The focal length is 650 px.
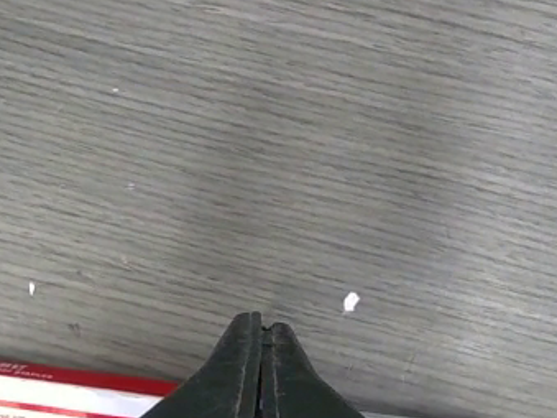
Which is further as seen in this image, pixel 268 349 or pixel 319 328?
pixel 319 328

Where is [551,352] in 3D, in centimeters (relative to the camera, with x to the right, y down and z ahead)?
(6.9, 3.6, 16.0)

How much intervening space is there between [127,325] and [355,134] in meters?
0.074

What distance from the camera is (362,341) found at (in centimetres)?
16.0

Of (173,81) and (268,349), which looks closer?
(268,349)

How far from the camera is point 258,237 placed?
16.0 centimetres

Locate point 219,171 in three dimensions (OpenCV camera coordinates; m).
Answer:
(-0.015, -0.009, 0.159)

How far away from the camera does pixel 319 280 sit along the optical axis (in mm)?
160

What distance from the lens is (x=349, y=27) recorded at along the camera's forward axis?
0.158 metres

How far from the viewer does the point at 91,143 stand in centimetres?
16.0

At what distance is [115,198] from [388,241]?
68 millimetres

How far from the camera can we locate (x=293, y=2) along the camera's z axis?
0.158 metres

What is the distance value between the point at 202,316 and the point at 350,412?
7.8cm

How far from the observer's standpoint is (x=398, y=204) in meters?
0.159

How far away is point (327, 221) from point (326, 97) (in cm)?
3.0

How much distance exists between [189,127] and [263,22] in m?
0.031

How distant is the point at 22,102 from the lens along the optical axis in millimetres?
159

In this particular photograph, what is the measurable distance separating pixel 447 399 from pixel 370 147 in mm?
66

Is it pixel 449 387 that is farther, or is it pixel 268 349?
pixel 449 387

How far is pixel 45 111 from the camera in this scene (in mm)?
159

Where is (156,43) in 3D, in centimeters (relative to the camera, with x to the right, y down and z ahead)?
(-2.9, -4.0, 15.9)
